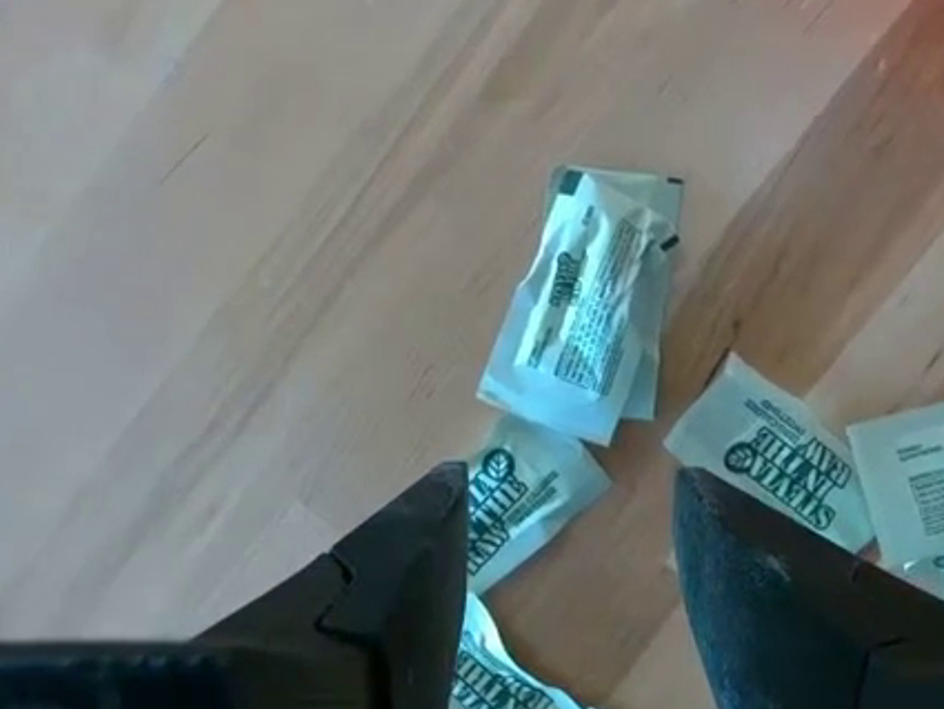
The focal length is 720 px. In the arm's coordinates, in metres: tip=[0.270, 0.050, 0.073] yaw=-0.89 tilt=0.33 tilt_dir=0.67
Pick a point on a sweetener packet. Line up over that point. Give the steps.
Sweetener packet: pixel (578, 341)
Going straight down, the gripper lands at: (556, 450)
Gap right in the image ≈ 0.004 m
Gap up in the image ≈ 0.027 m
Image right, in the arm's axes = (cos(yaw), sin(yaw)) = (cos(-0.89), sin(-0.89)) = (0.629, -0.777)
Image up, in the arm's axes = (-sin(yaw), cos(yaw)) = (0.777, 0.629)
Move = gap right × image right + gap up × image up = 0.004 × (0.629, -0.777) + 0.027 × (0.777, 0.629) = (0.023, 0.014) m
Goal = tip + move = (0.270, 0.050) + (0.023, 0.014) = (0.293, 0.064) m
Distance to move = √(0.023² + 0.014²) = 0.027 m
Already lined up (within 0.02 m)? 0.027 ≥ 0.02, so no
